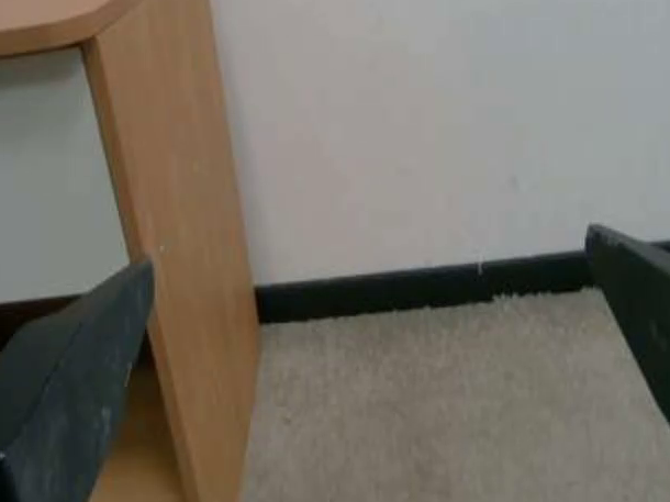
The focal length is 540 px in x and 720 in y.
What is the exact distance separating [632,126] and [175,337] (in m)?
0.722

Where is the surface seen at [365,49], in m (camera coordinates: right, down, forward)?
(0.043, -0.219, 0.761)

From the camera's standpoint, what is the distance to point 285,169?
0.830 m

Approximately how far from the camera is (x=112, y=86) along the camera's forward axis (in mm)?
394

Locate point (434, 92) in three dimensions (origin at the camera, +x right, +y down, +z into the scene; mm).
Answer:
(148, -178, 790)

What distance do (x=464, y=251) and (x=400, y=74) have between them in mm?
260

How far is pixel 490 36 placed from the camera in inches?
29.92

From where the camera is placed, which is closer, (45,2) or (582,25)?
(45,2)

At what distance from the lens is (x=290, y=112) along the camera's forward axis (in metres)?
0.793

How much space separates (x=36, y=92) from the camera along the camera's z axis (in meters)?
0.387

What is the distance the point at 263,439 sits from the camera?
717 millimetres

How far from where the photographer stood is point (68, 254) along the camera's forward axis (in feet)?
1.481

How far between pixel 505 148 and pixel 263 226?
0.396 m

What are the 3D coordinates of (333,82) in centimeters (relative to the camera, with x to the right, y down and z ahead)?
(-0.3, -18.7, 77.9)

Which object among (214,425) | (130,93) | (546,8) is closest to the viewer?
(130,93)

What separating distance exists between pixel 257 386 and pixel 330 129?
1.002 ft

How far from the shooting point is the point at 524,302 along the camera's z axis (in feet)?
2.864

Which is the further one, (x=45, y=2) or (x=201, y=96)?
(x=201, y=96)

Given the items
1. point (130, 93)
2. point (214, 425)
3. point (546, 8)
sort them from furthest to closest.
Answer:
point (546, 8) > point (214, 425) > point (130, 93)

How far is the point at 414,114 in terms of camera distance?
80.3 cm

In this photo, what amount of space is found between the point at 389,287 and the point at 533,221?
251 millimetres

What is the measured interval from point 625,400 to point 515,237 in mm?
258

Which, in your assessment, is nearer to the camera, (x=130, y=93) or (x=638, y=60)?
(x=130, y=93)
